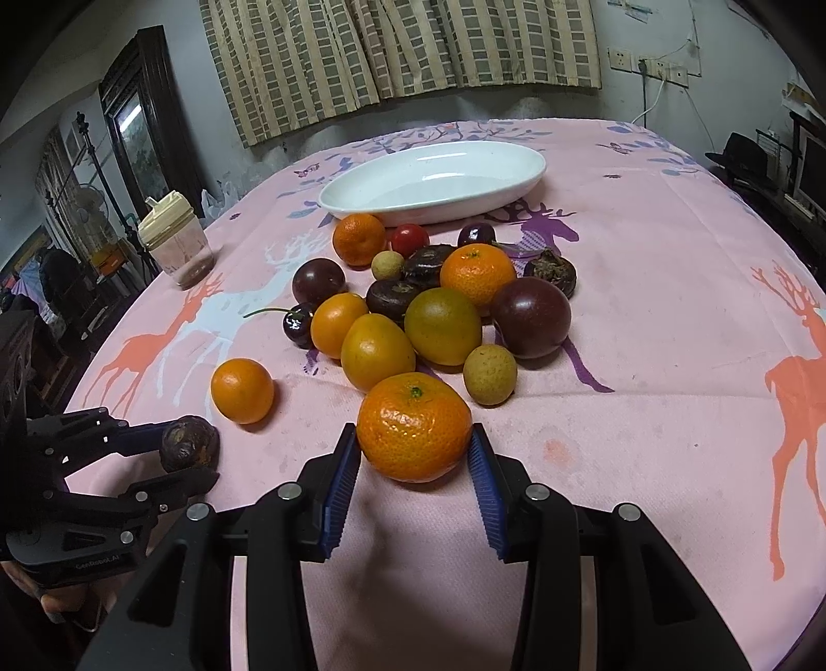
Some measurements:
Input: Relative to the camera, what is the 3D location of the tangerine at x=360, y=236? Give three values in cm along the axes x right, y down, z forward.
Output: (-4.3, -9.0, 23.5)
